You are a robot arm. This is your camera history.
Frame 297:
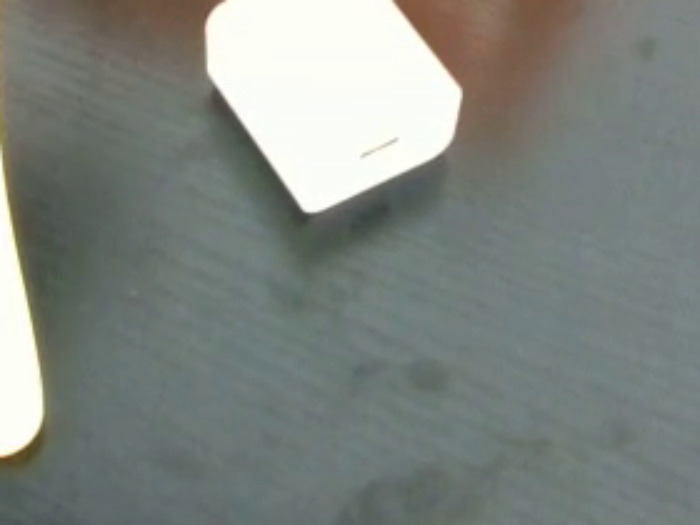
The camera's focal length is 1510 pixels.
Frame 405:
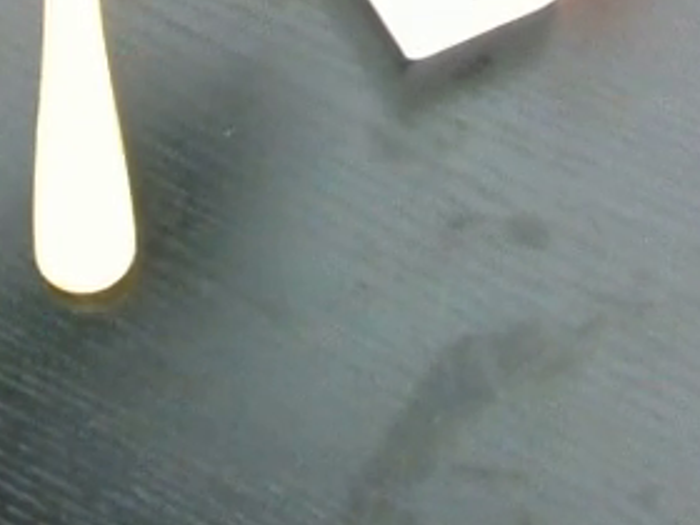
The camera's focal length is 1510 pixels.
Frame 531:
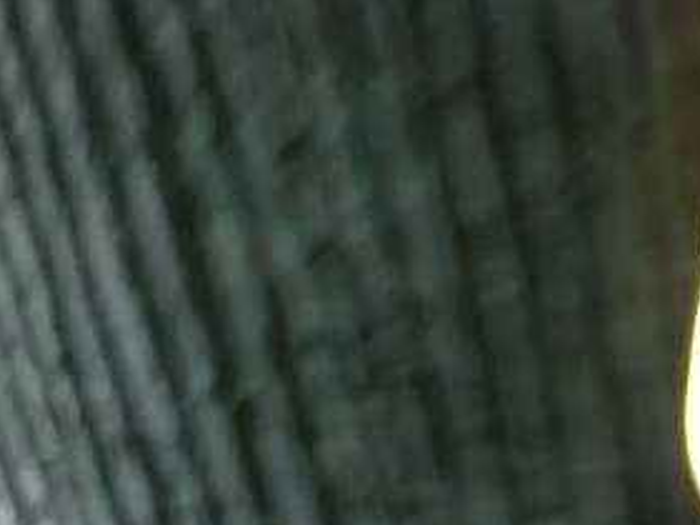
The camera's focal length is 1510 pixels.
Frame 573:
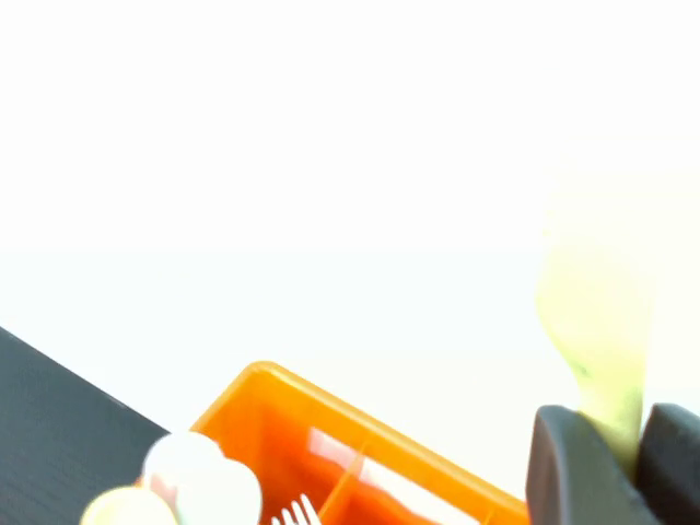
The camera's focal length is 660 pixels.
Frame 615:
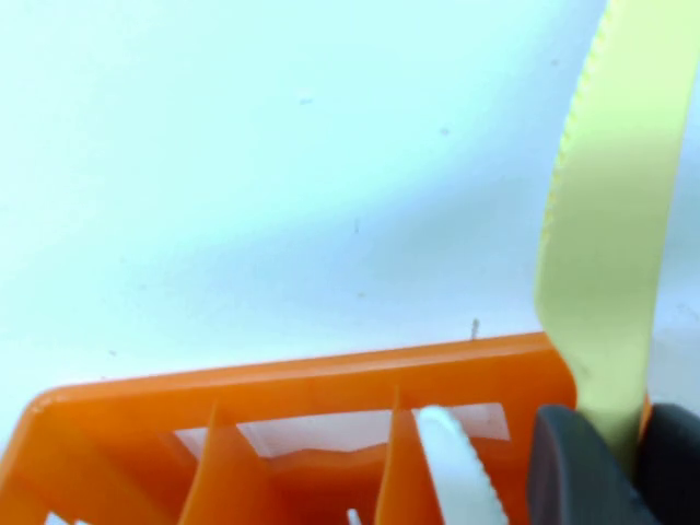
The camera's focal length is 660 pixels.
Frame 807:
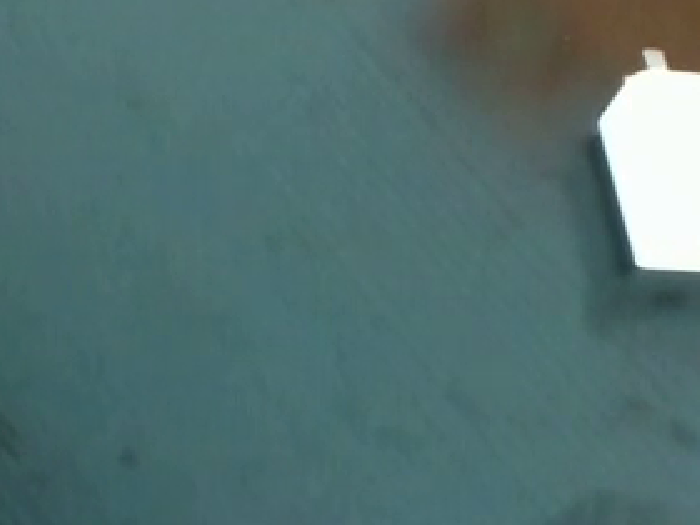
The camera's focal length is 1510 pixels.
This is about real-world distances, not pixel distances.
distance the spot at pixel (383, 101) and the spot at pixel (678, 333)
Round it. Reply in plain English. About 11 centimetres apart.
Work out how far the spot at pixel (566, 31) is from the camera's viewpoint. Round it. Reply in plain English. The depth is 50 centimetres.
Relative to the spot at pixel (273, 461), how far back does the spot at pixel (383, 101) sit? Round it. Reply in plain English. Roughly 8 centimetres farther from the camera.
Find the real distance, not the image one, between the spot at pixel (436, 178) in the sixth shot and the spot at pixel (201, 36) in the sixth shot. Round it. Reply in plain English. Best guess: 8 centimetres.
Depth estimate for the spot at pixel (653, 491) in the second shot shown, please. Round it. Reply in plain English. 34 centimetres, roughly.
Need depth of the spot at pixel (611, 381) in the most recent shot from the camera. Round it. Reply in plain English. Looks like 42 centimetres.
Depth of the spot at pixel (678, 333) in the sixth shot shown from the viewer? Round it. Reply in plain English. Close to 44 centimetres.
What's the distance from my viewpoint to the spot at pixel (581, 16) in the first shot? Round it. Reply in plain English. 44 centimetres, roughly.
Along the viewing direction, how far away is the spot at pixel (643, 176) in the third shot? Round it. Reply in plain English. Close to 12 centimetres.
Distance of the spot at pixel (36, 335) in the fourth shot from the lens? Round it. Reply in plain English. That's 46 centimetres.
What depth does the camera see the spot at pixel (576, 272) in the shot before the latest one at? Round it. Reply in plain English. The spot at pixel (576, 272) in the shot before the latest one sits about 11 centimetres away.
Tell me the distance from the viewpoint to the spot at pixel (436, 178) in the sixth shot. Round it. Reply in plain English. It's roughly 44 centimetres from the lens.
